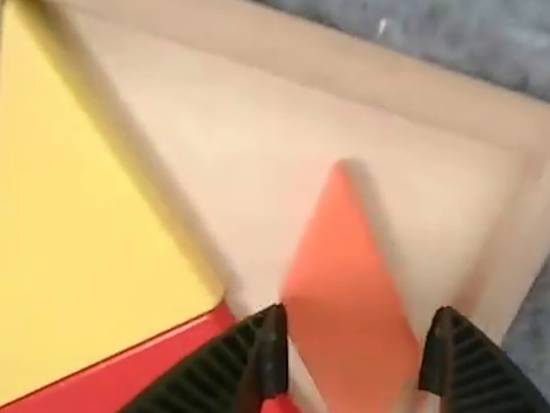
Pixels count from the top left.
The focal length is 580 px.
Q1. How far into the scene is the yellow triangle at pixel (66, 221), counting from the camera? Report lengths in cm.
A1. 13 centimetres

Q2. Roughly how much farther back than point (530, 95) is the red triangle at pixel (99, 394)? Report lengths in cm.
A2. 3 centimetres

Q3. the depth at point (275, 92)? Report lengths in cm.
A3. 13 centimetres

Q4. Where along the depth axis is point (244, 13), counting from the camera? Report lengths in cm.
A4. 12 centimetres

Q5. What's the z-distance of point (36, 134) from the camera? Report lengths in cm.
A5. 13 centimetres

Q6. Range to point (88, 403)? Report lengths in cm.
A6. 15 centimetres

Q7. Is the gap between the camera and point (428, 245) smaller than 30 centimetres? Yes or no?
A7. Yes

